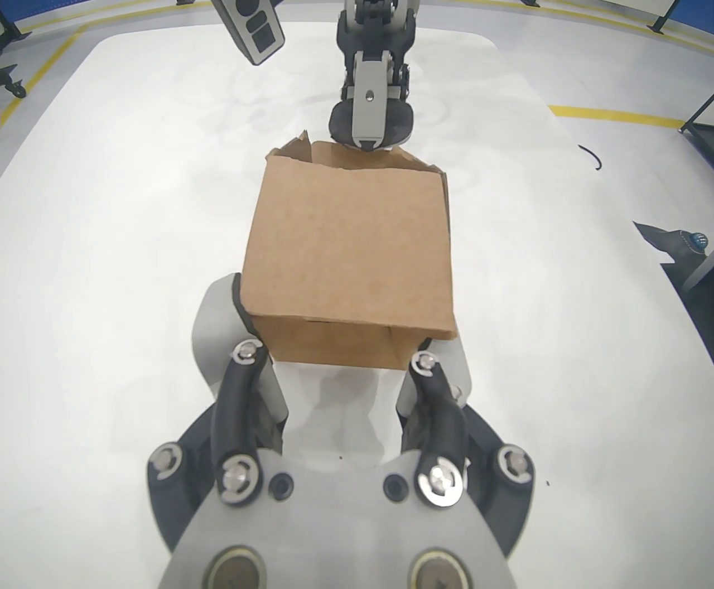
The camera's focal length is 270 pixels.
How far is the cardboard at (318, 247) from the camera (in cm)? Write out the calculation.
Physical size ≈ 8.0 cm
Opposite edges: (248, 243), (449, 257)
Apparent size = √((449 - 248)² + (257 - 243)²) = 201 px
Depth = focal length × physical size / apparent size = 270 × 8.0 / 201 = 10.7 cm
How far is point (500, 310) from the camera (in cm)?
18.3
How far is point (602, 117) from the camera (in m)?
1.324
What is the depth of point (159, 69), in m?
0.299
